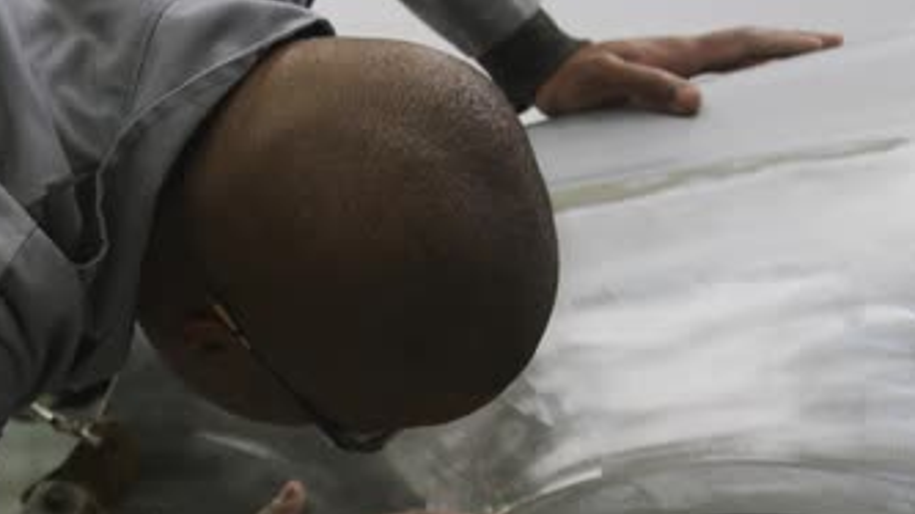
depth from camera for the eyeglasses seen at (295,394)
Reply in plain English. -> 118.9 cm or so.
